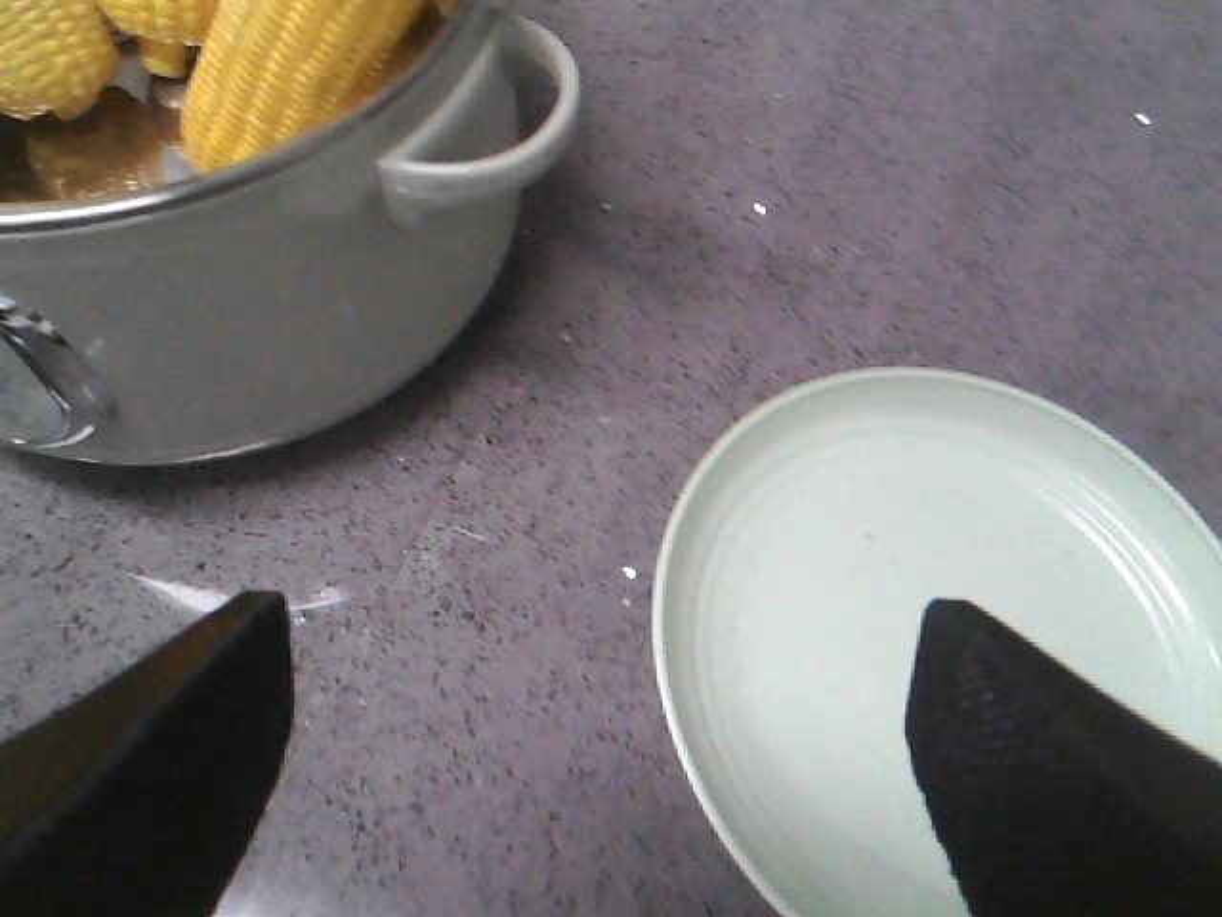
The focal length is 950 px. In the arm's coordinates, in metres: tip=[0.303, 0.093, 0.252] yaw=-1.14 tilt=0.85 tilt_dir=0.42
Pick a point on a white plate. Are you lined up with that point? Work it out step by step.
White plate: at (881, 491)
Spot straight below the gripper: (585, 820)
Offset right in the picture: about 0.105 m
Offset up in the picture: about 0.110 m
Picture right, in the arm's axes = (cos(yaw), sin(yaw)) = (cos(-1.14), sin(-1.14)) = (0.418, -0.909)
Picture up, in the arm's axes = (-sin(yaw), cos(yaw)) = (0.909, 0.418)
Move = offset right * picture right + offset up * picture up = 0.105 * (0.418, -0.909) + 0.110 * (0.909, 0.418) = (0.144, -0.049) m
Target = tip + move = (0.303, 0.093) + (0.144, -0.049) = (0.447, 0.044) m
Distance to move = sqrt(0.144^2 + (-0.049)^2) = 0.152 m
Lined up (within 0.02 m)? 0.152 >= 0.02, so no
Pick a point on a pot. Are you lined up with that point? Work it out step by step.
Pot: at (210, 316)
Spot straight below the gripper: (585, 820)
Offset right in the picture: about -0.103 m
Offset up in the picture: about 0.114 m
Picture right, in the arm's axes = (cos(yaw), sin(yaw)) = (cos(-1.14), sin(-1.14)) = (0.418, -0.909)
Picture up, in the arm's axes = (-sin(yaw), cos(yaw)) = (0.909, 0.418)
Move = offset right * picture right + offset up * picture up = -0.103 * (0.418, -0.909) + 0.114 * (0.909, 0.418) = (0.061, 0.141) m
Target = tip + move = (0.303, 0.093) + (0.061, 0.141) = (0.364, 0.234) m
Distance to move = sqrt(0.061^2 + 0.141^2) = 0.154 m
Lined up (within 0.02 m)? 0.154 >= 0.02, so no
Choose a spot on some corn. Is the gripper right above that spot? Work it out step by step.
Corn: at (58, 46)
Spot straight below the gripper: (585, 820)
Offset right in the picture: about -0.173 m
Offset up in the picture: about 0.220 m
Picture right, in the arm's axes = (cos(yaw), sin(yaw)) = (cos(-1.14), sin(-1.14)) = (0.418, -0.909)
Picture up, in the arm's axes = (-sin(yaw), cos(yaw)) = (0.909, 0.418)
Move = offset right * picture right + offset up * picture up = -0.173 * (0.418, -0.909) + 0.220 * (0.909, 0.418) = (0.128, 0.249) m
Target = tip + move = (0.303, 0.093) + (0.128, 0.249) = (0.431, 0.342) m
Distance to move = sqrt(0.128^2 + 0.249^2) = 0.280 m
Lined up (within 0.02 m)? 0.280 >= 0.02, so no
